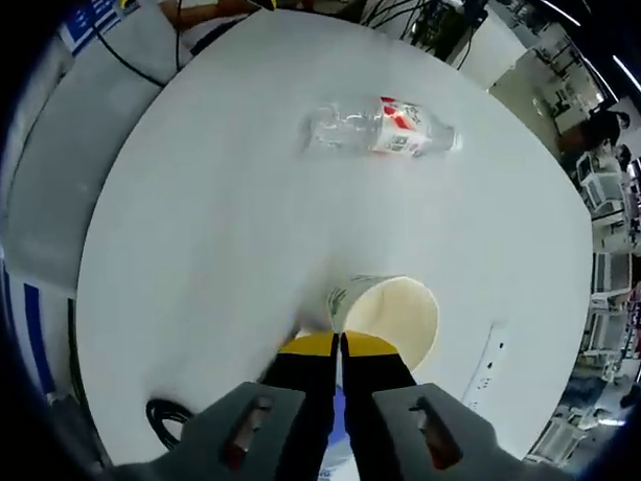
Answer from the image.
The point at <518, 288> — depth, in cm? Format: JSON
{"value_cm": 22.5}

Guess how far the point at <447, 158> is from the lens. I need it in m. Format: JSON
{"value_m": 0.238}

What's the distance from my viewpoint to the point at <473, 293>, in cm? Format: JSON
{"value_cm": 21.5}

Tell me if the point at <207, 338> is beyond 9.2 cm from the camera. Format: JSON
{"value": true}

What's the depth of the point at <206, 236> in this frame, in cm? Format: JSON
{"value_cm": 19.5}

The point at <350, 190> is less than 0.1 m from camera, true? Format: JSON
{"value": false}

